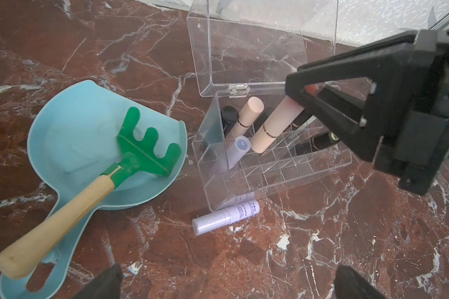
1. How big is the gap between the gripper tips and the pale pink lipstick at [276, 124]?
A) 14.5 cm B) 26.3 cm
A
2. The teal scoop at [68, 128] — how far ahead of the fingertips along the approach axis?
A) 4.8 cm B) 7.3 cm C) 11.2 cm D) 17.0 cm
D
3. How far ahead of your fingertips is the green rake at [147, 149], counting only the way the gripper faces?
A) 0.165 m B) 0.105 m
A
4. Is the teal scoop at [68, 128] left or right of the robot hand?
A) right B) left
B
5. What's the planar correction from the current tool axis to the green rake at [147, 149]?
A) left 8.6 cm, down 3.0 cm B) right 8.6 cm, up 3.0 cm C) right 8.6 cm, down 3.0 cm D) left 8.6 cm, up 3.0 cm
A
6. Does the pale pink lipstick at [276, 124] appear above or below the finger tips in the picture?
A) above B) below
A
